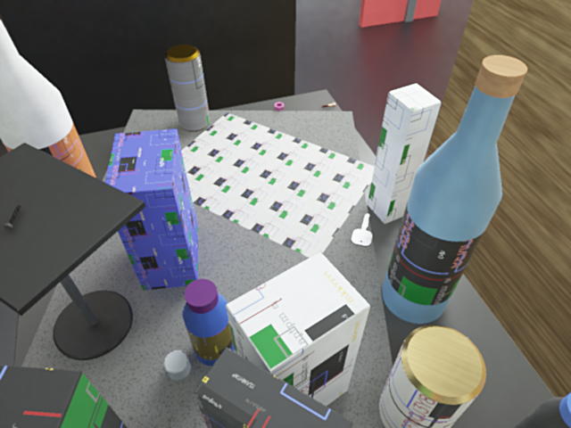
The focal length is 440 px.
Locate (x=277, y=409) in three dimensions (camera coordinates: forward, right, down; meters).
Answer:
(0.274, -0.005, 0.123)

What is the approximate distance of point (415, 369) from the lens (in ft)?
1.122

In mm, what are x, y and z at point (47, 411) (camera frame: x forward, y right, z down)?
(246, -134, 111)

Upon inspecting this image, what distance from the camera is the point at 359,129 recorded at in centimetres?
215.3

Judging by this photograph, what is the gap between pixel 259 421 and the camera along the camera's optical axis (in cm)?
26.9

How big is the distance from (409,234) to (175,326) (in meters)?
0.281

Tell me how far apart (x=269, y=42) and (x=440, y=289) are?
716 mm

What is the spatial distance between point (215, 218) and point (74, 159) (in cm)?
19.3

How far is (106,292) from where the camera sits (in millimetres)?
523

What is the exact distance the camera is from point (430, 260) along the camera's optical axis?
422mm

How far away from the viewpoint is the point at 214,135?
2.448 feet

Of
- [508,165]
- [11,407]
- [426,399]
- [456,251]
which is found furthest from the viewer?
[508,165]

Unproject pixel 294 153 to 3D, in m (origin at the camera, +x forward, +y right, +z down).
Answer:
(0.712, 0.015, -0.098)

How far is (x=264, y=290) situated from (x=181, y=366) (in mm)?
173

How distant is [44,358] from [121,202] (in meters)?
0.233

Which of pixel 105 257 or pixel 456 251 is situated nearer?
pixel 456 251

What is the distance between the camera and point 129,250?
47.6 centimetres

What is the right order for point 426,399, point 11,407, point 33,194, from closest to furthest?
point 11,407 → point 426,399 → point 33,194

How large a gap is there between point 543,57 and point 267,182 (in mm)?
495

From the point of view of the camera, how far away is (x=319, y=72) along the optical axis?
8.289 feet

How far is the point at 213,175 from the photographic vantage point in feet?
2.220

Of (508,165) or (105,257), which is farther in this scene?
(508,165)
